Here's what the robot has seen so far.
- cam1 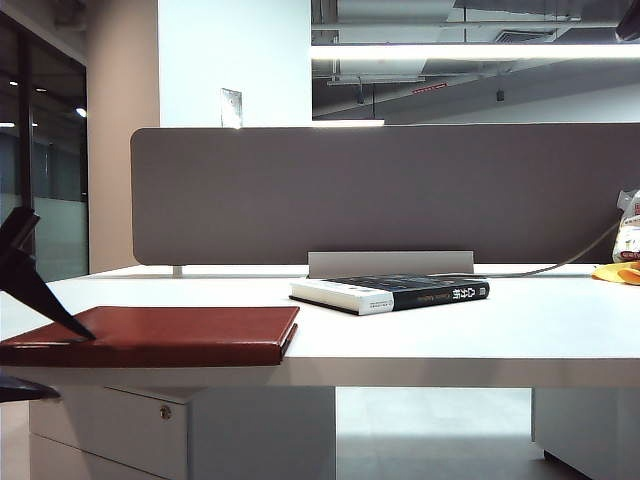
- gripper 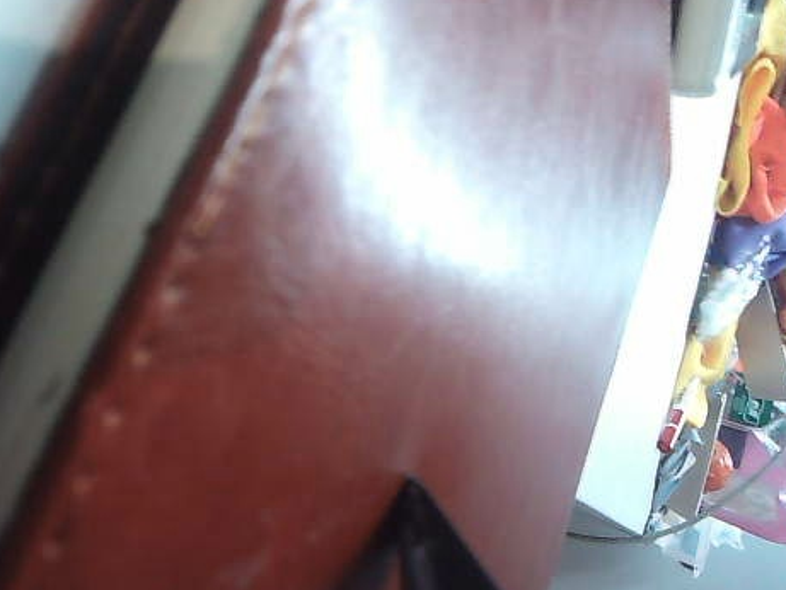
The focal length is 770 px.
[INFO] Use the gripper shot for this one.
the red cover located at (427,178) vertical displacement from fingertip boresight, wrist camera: 4.1 cm up
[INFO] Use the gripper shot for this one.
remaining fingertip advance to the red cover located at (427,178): 0.9 cm
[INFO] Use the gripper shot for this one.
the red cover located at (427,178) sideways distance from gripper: 2.2 cm to the right
